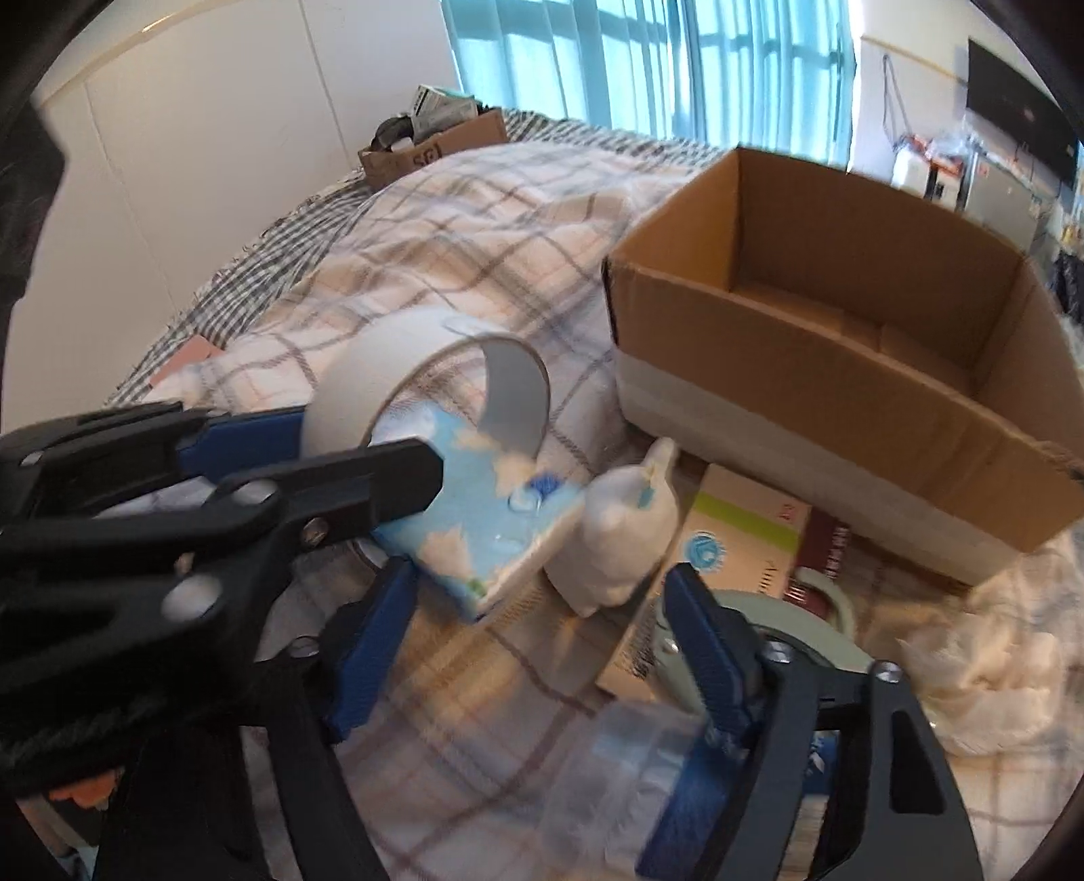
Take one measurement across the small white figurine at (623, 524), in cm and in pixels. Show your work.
Physical size ≈ 7.3 cm
Endpoints: (576, 612), (670, 440)
Size in pixels = √((670 - 576)² + (612 - 440)²) = 196 px
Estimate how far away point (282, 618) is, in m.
0.11
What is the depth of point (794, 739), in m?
0.05
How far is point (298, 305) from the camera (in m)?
0.24
